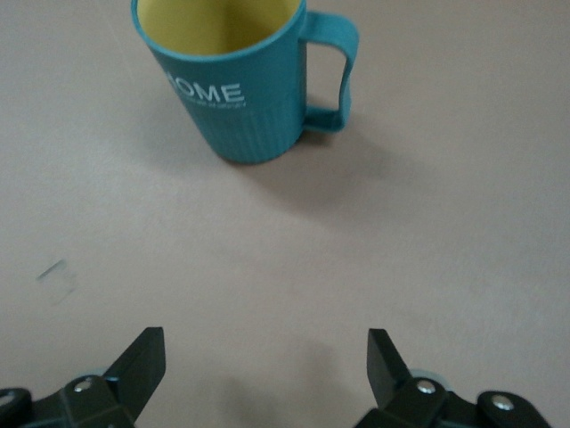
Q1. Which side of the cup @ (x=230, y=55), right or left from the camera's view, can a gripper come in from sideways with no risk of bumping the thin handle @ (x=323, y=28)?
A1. left

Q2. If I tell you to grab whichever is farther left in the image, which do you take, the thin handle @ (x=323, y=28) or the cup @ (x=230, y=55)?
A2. the cup

